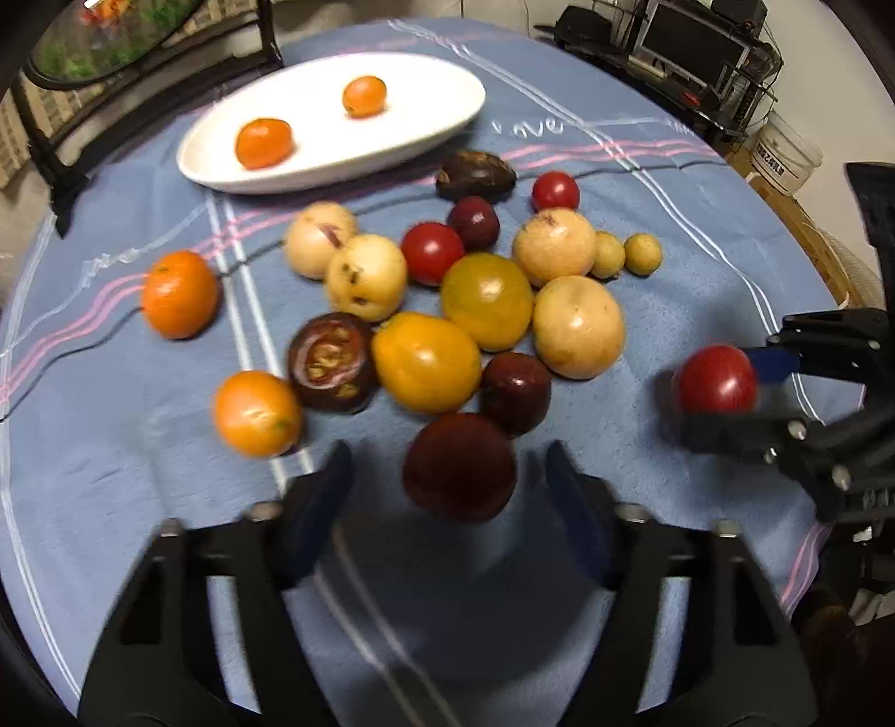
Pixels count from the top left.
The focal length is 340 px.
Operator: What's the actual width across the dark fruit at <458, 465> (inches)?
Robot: roughly 1.4 in
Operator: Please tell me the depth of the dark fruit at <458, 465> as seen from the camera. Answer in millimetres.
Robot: I'd say 100 mm.
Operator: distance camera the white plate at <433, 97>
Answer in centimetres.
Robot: It's 24.5 cm away.
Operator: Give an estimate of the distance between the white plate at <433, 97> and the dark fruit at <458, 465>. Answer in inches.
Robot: approx 11.9 in
